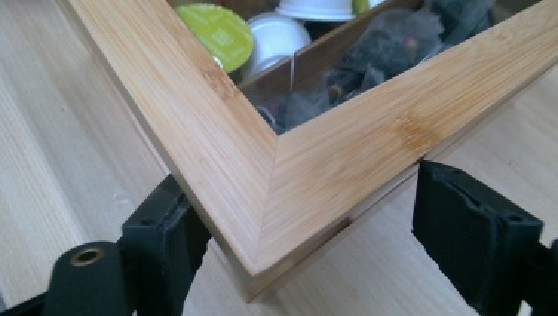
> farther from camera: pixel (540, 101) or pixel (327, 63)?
pixel (540, 101)
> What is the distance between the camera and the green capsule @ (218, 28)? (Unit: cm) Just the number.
16.9
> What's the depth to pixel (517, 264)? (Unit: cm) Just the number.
6.7
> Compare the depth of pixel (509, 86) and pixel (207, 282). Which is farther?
pixel (207, 282)
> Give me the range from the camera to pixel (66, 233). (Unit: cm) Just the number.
19.6
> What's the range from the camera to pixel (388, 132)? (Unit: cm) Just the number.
9.0
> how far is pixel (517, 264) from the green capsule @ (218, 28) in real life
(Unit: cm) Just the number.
15.9
